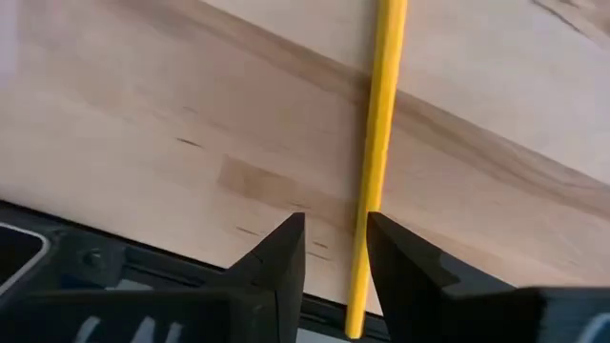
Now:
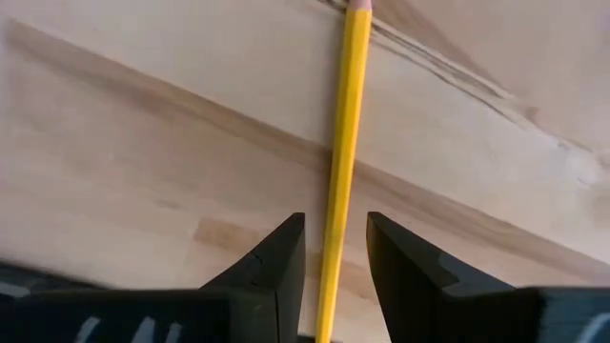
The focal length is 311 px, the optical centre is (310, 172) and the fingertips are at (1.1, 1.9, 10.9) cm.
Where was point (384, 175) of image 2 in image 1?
[430, 109]
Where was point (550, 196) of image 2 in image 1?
out of view
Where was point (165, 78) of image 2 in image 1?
out of view
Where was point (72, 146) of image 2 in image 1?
[88, 73]
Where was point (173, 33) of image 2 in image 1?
out of view
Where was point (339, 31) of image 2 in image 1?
out of view
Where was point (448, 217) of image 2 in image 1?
[504, 162]
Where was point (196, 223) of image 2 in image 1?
[219, 165]
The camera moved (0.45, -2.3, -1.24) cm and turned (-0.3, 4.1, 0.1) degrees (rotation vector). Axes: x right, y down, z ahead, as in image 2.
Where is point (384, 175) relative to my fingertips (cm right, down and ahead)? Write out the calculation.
Same point in image 1: (430, 109)
Lens distortion: small
Corrected for the turn = (430, 109) rotated by (0.3, -4.1, -0.1) degrees = (405, 109)
Shift in y = 109 - 175 = -66 px
Pixels from centre = 109 - 172 = -63 px
Depth = (focal length · move down - pixels from centre · move ahead) / shift = (311 · (-2.3) - (-63) · (-1.24)) / (-66) = (-715.3 - 78.12) / (-66) = -793.42 / (-66) = 12.0 cm
Right of the camera = (x - centre x) · depth / focal length = (384 - 310) · 12.0 / 311 = 2.9 cm
Down from the camera = (y - centre y) · depth / focal length = (175 - 172) · 12.0 / 311 = 0.1 cm
Offset = (right, down, depth) - fingertips = (2.9, 0.1, 12.0) - (1.1, 1.9, 10.9) = (1.8, -1.8, 1.1) cm
Between the fingers? no
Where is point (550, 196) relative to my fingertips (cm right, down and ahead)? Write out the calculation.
Same point in image 1: out of view, so can't triangulate
Depth by eye ≈ 12.7 cm
Right of the camera = (x - centre x) · depth / focal length = (550 - 310) · 12.7 / 311 = 9.8 cm
Down from the camera = (y - centre y) · depth / focal length = (196 - 172) · 12.7 / 311 = 1.0 cm
Offset = (right, down, depth) - fingertips = (9.8, 1.0, 12.7) - (1.1, 1.9, 10.9) = (8.7, -0.9, 1.8) cm
Between the fingers? no
